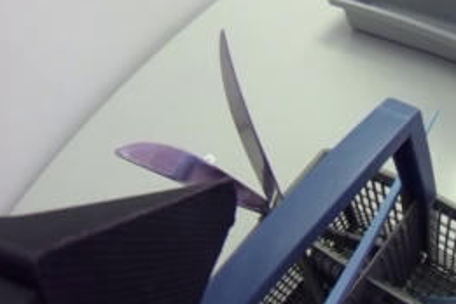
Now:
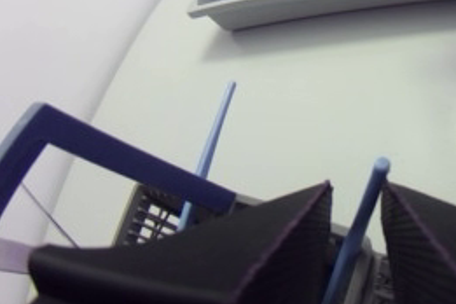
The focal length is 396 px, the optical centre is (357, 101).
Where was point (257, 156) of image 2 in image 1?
hidden
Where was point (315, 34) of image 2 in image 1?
[433, 70]
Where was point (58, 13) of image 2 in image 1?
out of view
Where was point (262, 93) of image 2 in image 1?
[376, 99]
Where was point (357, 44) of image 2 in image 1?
out of view
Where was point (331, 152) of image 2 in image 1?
hidden
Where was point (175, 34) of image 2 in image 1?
[288, 1]
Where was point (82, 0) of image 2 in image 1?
out of view
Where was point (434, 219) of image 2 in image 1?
on the gripper
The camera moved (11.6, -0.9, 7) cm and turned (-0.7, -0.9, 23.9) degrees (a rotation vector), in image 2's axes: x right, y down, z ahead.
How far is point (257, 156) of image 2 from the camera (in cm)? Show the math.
Same point in image 1: hidden, so can't triangulate
Estimated depth ≈ 33.4 cm
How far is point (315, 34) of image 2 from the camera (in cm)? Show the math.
Same point in image 1: (433, 70)
Lens distortion: small
With the camera's turn undone = (433, 70) rotated by (0.7, 0.9, -23.9) degrees = (419, 36)
Disparity in x = 419 - 315 = 104 px
Pixels from centre = 419 - 357 = 62 px
Depth = (focal length · move right - pixels from centre · move ahead) / disparity = (396 · 11.6 - 62 · 7) / 104 = (4593.6 - 434) / 104 = 4159.6 / 104 = 40.0 cm
